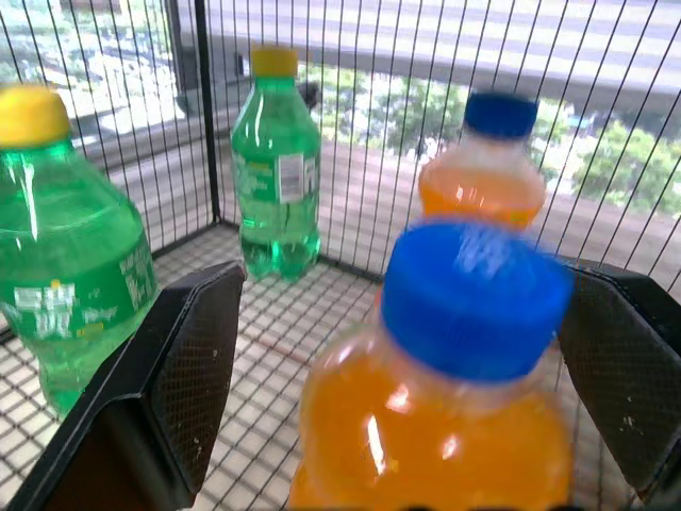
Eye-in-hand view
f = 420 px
[request] What's the camera depth reading for the spot at pixel <620, 410>? Report lengths in cm.
[reply] 7.2cm.
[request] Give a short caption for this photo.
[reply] Drink bottles in a wire cage
[request] How far is the blue cap located at <475, 297> located from the spot at pixel <96, 244>? Report lengths in cm.
[reply] 15.8cm.
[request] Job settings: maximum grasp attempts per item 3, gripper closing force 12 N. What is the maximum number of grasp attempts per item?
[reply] 3 attempts
[request] Are the camera and the blue cap located at <475, 297> separated by more than 3cm? Return a boolean.
[reply] True
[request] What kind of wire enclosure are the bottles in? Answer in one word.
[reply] Cage
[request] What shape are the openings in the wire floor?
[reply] They are roughly square, forming a grid.
